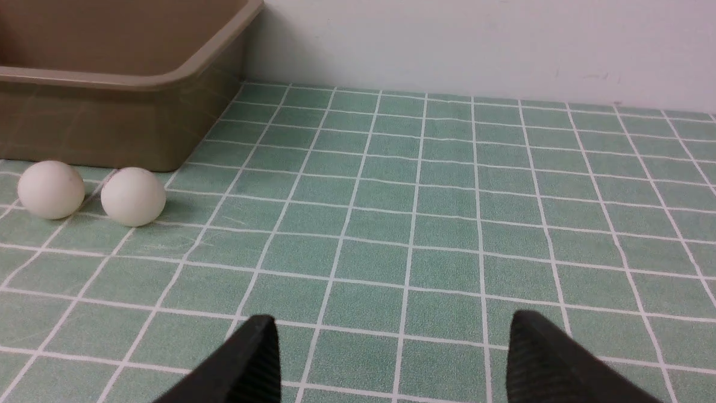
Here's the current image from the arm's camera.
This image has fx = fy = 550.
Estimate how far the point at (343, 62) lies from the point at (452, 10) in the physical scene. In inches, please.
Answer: They're about 4.8 inches apart.
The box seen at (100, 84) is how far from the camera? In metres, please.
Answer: It's 0.360 metres away.
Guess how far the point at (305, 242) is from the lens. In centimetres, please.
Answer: Approximately 37.2 centimetres.
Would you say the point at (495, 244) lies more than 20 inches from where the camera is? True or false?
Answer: False
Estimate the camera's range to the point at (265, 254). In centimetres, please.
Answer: Around 36.1 centimetres.
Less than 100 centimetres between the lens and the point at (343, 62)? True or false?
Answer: True
